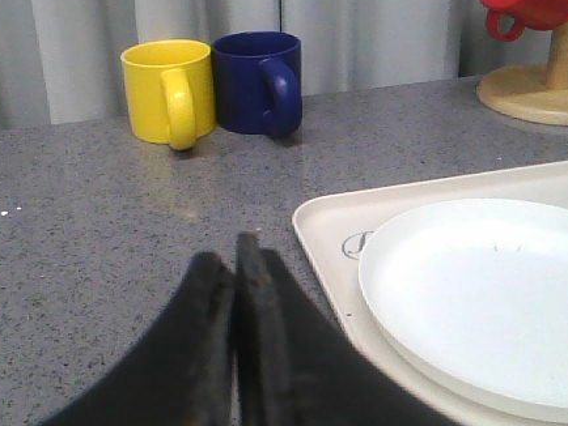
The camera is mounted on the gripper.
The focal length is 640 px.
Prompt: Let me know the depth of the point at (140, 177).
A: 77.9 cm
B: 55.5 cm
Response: B

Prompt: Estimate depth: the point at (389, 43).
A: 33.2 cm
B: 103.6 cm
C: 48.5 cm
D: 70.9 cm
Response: D

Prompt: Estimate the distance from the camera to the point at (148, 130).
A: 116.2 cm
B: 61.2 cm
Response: B

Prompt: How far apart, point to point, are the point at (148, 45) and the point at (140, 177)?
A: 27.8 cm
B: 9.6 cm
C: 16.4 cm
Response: C

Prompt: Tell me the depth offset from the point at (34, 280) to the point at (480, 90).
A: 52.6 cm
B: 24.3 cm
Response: B

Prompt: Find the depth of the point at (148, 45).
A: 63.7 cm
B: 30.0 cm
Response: A

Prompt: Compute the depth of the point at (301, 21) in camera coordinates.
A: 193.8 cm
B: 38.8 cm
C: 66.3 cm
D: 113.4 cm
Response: C

